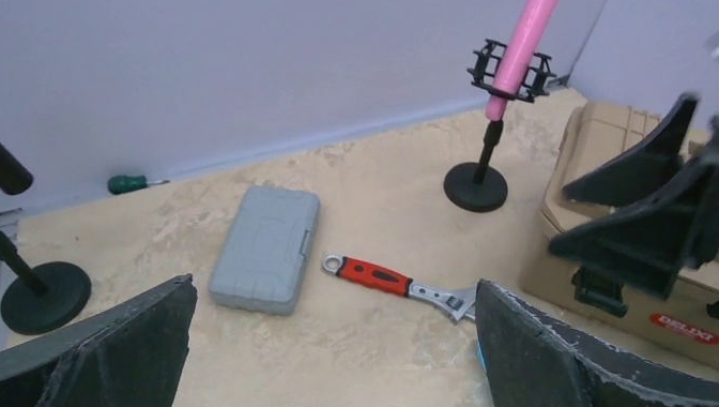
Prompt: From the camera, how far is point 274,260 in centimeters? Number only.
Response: 63.2

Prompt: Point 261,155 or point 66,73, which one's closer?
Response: point 66,73

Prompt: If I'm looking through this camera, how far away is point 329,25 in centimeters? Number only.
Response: 73.1

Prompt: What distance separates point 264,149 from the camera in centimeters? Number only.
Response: 85.0

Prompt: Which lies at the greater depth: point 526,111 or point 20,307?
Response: point 526,111

